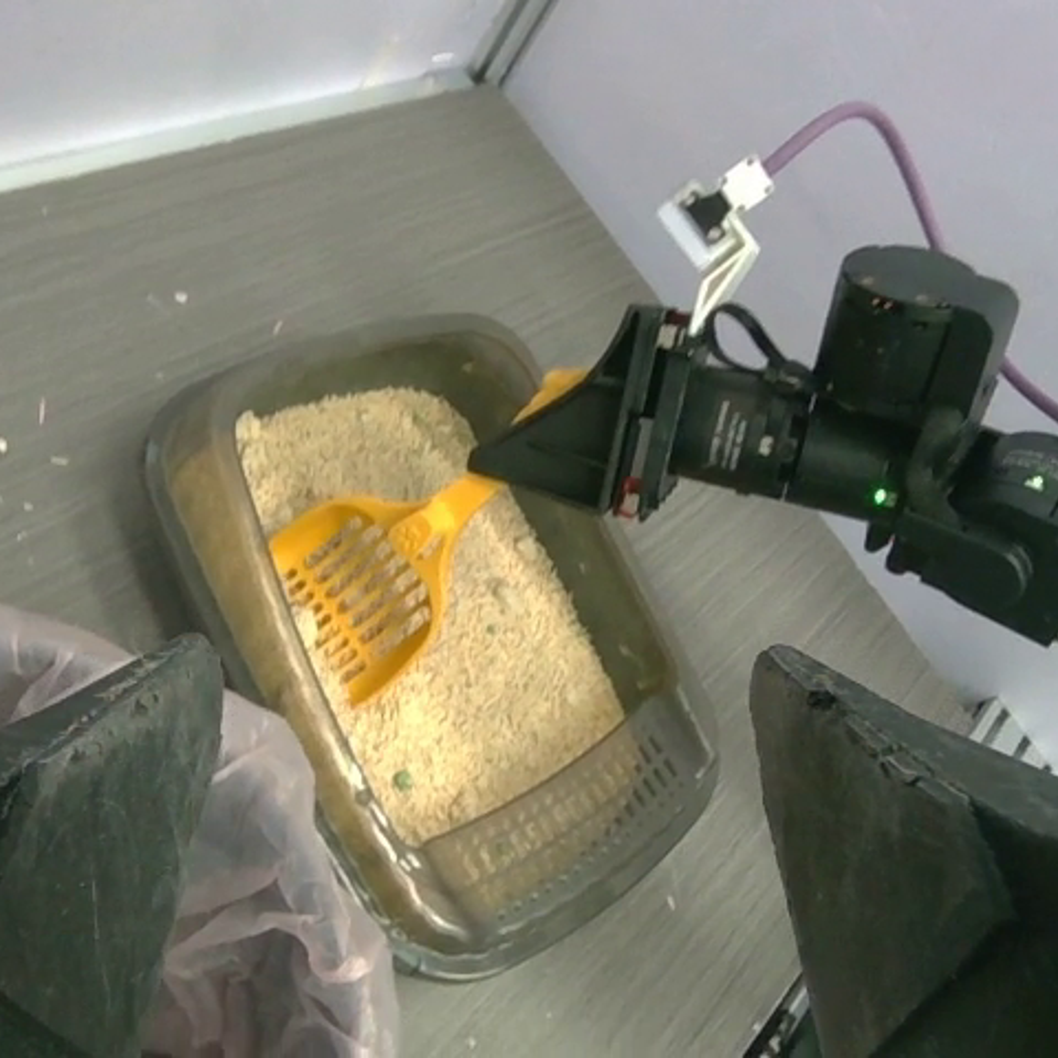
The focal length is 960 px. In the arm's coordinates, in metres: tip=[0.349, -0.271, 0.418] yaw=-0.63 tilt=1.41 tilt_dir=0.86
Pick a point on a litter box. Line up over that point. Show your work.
Litter box: at (481, 893)
Where the gripper would land: (276, 816)
Offset right in the image: about 0.154 m
Offset up in the image: about 0.020 m (measured in the arm's xy plane; from this camera angle, the point appears below the landing spot)
Image right, in the arm's axes = (cos(yaw), sin(yaw)) = (cos(-0.63), sin(-0.63)) = (0.808, -0.589)
Image up, in the arm's axes = (-sin(yaw), cos(yaw)) = (0.589, 0.808)
Move = offset right * image right + offset up * image up = 0.154 * (0.808, -0.589) + 0.020 * (0.589, 0.808) = (0.136, -0.075) m
Goal = tip + move = (0.349, -0.271) + (0.136, -0.075) = (0.485, -0.346) m
Distance to move = sqrt(0.136^2 + (-0.075)^2) = 0.155 m
Already lined up (within 0.02 m)? 0.155 >= 0.02, so no
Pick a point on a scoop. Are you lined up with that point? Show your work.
Scoop: at (364, 549)
Where the gripper would land: (276, 816)
Offset right in the image: about 0.082 m
Offset up in the image: about 0.200 m
Image right, in the arm's axes = (cos(yaw), sin(yaw)) = (cos(-0.63), sin(-0.63)) = (0.808, -0.589)
Image up, in the arm's axes = (-sin(yaw), cos(yaw)) = (0.589, 0.808)
Move = offset right * image right + offset up * image up = 0.082 * (0.808, -0.589) + 0.200 * (0.589, 0.808) = (0.184, 0.113) m
Goal = tip + move = (0.349, -0.271) + (0.184, 0.113) = (0.533, -0.158) m
Distance to move = sqrt(0.184^2 + 0.113^2) = 0.216 m
Lined up (within 0.02 m)? 0.216 >= 0.02, so no
